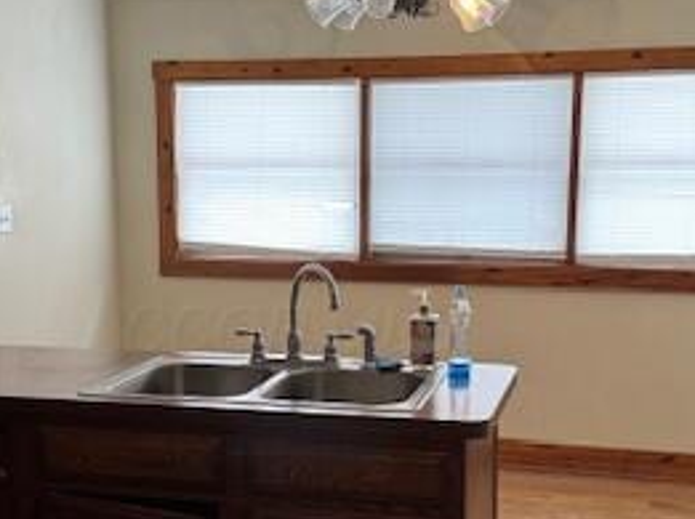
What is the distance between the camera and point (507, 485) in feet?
16.6

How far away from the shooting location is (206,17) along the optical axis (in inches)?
217

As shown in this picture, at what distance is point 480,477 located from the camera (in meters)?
2.66

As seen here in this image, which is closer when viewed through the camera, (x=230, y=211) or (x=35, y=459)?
(x=35, y=459)

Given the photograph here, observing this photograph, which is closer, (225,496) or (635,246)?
(225,496)

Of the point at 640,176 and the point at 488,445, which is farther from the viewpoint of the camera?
the point at 640,176

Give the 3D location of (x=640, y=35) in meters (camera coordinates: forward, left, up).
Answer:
(5.04, -1.23, 0.93)

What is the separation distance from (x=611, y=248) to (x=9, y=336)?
103 inches

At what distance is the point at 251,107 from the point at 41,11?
1.12 m

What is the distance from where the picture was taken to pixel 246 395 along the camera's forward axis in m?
2.83

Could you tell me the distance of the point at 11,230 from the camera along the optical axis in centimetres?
463

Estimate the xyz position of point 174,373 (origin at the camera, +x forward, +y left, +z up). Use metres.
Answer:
(3.05, 0.46, -0.30)

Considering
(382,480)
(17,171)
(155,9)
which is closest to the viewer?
(382,480)

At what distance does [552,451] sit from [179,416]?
306cm

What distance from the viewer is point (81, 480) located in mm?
2673

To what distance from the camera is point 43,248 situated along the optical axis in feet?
16.1

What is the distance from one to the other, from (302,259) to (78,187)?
1091mm

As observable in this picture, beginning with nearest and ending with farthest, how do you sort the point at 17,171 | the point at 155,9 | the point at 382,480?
the point at 382,480, the point at 17,171, the point at 155,9

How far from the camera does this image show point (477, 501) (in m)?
2.63

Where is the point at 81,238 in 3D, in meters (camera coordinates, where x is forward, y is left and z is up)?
(5.29, 1.22, 0.09)

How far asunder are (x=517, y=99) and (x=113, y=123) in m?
1.93

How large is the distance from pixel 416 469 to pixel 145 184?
349cm

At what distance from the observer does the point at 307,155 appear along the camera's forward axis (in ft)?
18.1
